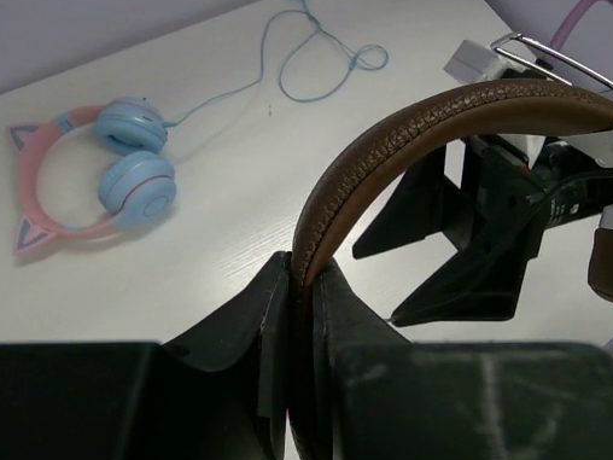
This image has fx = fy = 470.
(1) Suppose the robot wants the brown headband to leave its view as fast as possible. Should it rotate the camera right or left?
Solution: Left.
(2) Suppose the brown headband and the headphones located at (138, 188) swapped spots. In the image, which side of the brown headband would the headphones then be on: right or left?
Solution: Right.
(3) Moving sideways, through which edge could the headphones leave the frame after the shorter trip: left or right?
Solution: Left.
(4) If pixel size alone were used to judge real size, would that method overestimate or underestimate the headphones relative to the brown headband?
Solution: Underestimate.
